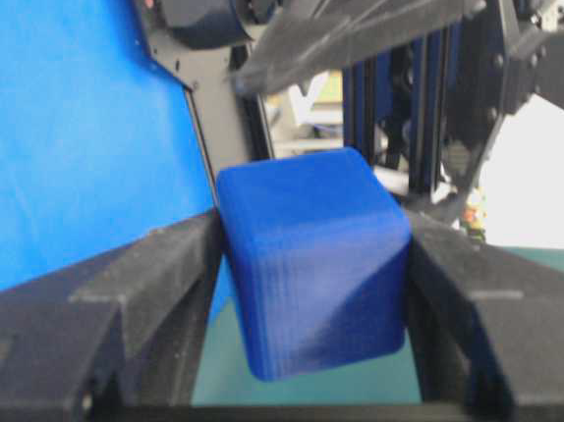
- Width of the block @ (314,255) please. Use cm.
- about 3.8 centimeters
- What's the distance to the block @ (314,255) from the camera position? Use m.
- about 0.132 meters
